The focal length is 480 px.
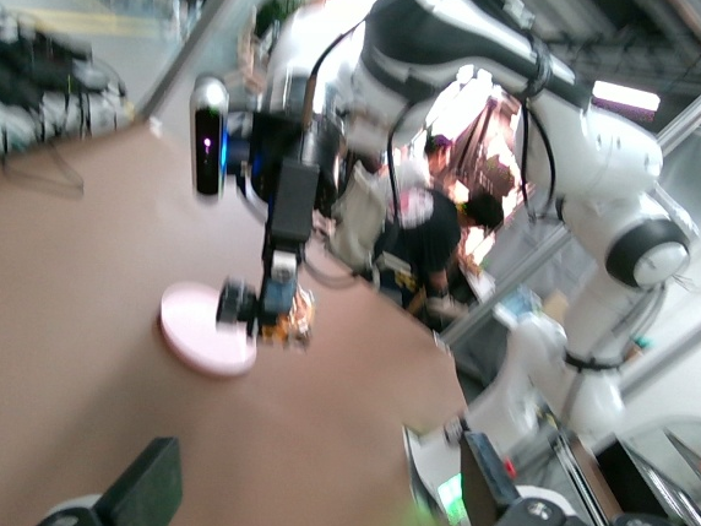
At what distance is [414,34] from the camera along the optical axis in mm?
438

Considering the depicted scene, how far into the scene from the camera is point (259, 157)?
1.510 ft

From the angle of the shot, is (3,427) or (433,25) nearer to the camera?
(433,25)

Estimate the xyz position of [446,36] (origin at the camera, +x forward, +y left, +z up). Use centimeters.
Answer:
(43.9, -8.9, 21.1)

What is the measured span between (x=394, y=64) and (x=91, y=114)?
3.179 feet

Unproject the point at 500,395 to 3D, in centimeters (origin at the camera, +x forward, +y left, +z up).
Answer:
(91.0, -28.9, -25.5)

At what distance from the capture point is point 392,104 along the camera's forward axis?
514mm

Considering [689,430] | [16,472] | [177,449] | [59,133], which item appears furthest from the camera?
[689,430]

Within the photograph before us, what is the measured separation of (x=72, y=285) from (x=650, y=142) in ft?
2.693

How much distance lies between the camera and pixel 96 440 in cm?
56.1

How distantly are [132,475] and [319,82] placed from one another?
47.5 cm

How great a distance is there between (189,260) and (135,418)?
42.3cm

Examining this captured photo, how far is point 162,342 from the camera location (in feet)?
2.476

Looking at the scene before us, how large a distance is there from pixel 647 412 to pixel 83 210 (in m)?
2.051

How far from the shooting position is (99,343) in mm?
671

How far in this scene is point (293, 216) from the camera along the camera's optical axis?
1.448ft

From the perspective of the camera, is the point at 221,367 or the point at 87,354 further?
the point at 221,367

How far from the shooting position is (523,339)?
0.901m

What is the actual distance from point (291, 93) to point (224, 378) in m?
0.505

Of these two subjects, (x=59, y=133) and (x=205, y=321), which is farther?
(x=59, y=133)

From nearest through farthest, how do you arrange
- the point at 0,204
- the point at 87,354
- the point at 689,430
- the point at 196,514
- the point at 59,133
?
the point at 196,514
the point at 87,354
the point at 0,204
the point at 59,133
the point at 689,430

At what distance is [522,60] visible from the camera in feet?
1.528

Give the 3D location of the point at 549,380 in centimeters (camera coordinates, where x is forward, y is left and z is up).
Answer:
(82.7, -35.0, -20.7)
